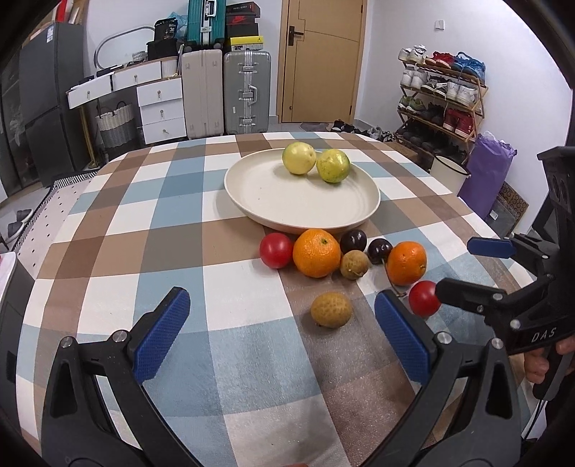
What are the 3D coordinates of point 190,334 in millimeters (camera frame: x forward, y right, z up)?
(168, -81, -97)

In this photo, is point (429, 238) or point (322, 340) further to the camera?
point (429, 238)

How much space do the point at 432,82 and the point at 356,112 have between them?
6.170 ft

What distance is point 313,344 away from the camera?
0.559 feet

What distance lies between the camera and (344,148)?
54.3cm

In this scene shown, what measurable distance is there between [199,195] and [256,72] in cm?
186.4

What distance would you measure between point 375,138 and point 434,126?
2.581ft

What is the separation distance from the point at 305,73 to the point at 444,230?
9.752 feet

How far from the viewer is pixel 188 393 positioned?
0.413 ft

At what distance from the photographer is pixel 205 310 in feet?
0.620

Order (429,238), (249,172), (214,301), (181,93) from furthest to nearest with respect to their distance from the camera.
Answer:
(181,93)
(249,172)
(429,238)
(214,301)

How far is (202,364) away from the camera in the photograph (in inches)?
5.83

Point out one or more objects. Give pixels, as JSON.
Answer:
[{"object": "cream plate", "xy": [251, 208]}]

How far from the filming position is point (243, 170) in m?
0.365

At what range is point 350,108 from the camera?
298.8 centimetres

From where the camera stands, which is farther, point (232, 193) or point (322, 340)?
point (232, 193)

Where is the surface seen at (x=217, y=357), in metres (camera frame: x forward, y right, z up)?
(0.155, -0.053, -0.111)

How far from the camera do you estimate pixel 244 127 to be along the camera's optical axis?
1.946 m
